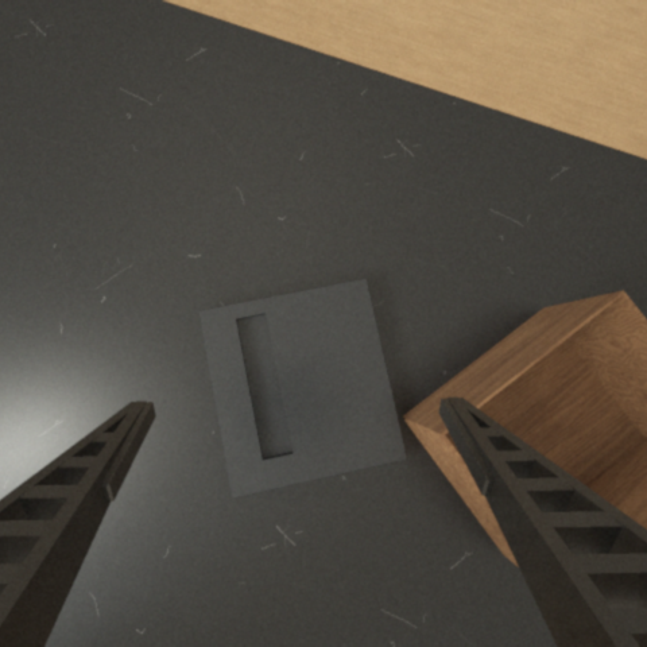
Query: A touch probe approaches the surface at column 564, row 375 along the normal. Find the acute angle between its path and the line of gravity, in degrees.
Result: 0
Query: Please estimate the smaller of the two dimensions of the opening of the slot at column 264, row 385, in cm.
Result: 2
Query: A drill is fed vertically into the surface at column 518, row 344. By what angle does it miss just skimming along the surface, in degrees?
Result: 0
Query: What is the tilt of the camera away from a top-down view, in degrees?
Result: 8
